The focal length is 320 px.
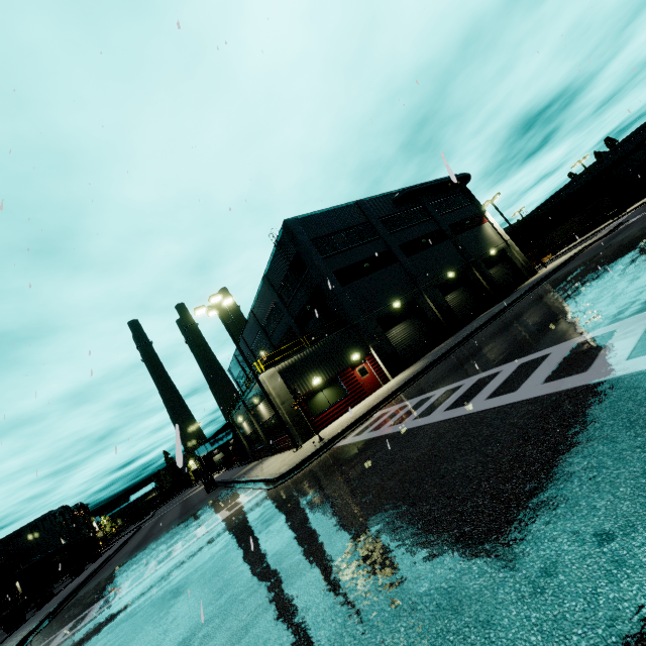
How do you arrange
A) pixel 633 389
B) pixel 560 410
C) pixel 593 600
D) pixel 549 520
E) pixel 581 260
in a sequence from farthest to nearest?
pixel 581 260, pixel 560 410, pixel 633 389, pixel 549 520, pixel 593 600

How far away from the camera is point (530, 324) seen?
12.4 meters

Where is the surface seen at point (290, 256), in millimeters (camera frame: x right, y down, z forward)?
(-2814, -5670, 27703)

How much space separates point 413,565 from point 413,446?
393cm

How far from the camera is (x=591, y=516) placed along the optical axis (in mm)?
2744

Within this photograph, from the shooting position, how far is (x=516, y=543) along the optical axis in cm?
296

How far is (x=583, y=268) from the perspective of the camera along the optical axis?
59.3ft

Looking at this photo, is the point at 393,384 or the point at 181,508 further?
the point at 181,508

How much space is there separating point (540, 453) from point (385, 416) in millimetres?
9208

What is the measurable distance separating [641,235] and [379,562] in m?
21.3

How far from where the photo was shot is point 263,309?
3644 cm

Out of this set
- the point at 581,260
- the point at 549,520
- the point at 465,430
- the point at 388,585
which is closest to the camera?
the point at 549,520

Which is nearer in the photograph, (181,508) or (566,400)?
(566,400)

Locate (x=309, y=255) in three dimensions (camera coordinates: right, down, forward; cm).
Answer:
(-106, -522, 2514)

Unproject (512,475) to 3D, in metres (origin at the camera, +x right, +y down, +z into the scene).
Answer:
(2.33, 1.88, 3.98)

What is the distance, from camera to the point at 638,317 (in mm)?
6324

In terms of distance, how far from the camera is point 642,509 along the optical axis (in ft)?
8.28

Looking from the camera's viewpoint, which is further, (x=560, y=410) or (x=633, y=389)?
(x=560, y=410)

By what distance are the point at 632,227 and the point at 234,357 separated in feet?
160

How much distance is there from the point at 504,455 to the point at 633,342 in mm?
3182

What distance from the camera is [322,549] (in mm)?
5266

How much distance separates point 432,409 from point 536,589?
7.18m

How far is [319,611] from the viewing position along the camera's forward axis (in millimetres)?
3805
